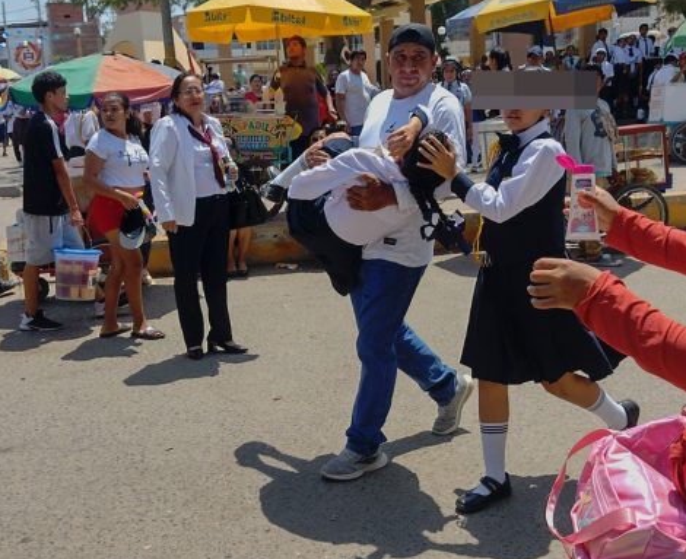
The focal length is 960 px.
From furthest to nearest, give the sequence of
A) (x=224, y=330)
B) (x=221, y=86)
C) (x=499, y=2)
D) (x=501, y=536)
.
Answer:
(x=221, y=86) → (x=499, y=2) → (x=224, y=330) → (x=501, y=536)

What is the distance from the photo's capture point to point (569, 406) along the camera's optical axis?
4.99 m

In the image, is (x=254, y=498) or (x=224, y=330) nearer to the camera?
(x=254, y=498)

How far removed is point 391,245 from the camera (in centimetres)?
405

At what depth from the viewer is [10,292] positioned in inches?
333

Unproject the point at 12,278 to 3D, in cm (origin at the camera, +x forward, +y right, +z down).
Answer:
(896, -311, -1)

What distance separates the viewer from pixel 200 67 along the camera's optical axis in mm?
22369

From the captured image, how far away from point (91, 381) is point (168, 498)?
1.91 metres

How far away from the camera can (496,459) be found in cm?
395

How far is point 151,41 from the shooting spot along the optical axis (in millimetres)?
24036

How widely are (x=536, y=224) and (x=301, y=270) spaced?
5.17 meters

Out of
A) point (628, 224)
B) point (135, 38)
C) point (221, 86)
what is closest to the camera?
point (628, 224)

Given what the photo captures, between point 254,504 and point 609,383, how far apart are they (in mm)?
2236

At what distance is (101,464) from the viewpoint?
458 centimetres

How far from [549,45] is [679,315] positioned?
42.9 ft

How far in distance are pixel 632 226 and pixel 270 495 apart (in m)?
2.35

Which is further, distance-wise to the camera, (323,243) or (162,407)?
(162,407)

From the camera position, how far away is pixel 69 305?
800 centimetres

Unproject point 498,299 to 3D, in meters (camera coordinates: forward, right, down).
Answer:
(3.81, 0.62, 0.08)

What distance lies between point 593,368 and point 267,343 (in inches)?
120

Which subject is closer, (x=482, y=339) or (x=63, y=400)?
(x=482, y=339)

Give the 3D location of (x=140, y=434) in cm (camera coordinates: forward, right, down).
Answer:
(495, -104, 80)

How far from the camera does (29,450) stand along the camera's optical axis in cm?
480
